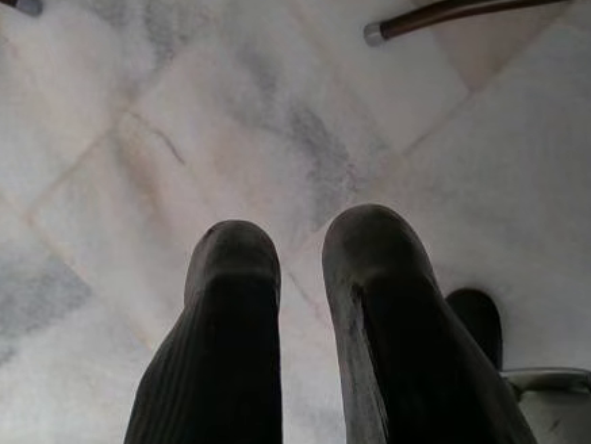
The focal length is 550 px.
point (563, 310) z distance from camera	671 mm
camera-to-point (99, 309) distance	733 mm
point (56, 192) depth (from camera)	737 mm
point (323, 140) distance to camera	700 mm
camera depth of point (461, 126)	684 mm
